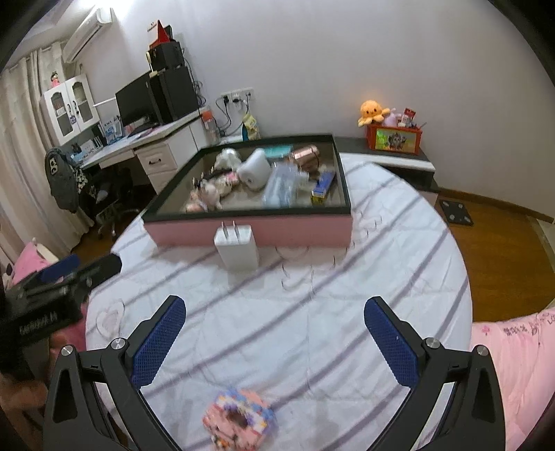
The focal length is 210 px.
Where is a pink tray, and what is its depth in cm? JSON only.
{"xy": [306, 231], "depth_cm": 23.5}
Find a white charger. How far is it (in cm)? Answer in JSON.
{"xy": [238, 248], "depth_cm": 22.0}
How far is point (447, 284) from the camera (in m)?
0.173
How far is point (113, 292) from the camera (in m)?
0.242
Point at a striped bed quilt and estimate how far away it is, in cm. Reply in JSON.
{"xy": [347, 312], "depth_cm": 18.4}
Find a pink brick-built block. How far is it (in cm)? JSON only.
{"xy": [239, 420], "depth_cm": 11.6}
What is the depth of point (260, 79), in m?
1.113
